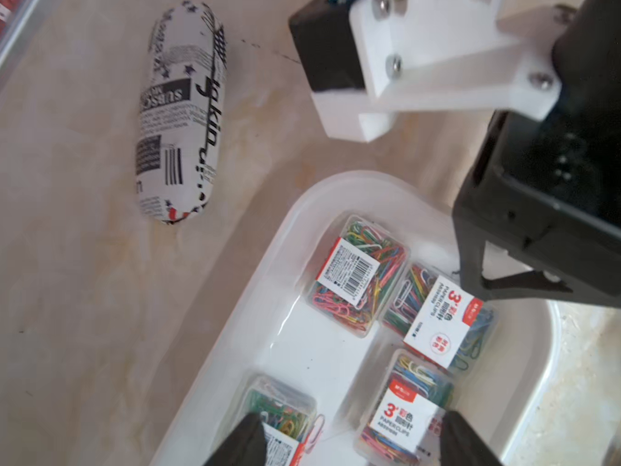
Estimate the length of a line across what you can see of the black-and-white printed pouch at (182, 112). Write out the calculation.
Physical span ≈ 6.0 cm
Edges: (139, 108), (222, 116)
Span in the image = √((222 - 139)² + (116 - 108)²) = 83 px
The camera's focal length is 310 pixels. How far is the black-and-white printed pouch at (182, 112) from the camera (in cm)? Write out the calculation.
Depth = focal length × physical span / span in the image = 310 × 6.0 / 83 = 22.4 cm
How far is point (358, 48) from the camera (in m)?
0.091
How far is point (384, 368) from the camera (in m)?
0.227
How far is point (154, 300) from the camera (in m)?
0.247
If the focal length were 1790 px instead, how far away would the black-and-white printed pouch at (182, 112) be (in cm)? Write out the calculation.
Depth = focal length × physical span / span in the image = 1790 × 6.0 / 83 = 129.4 cm
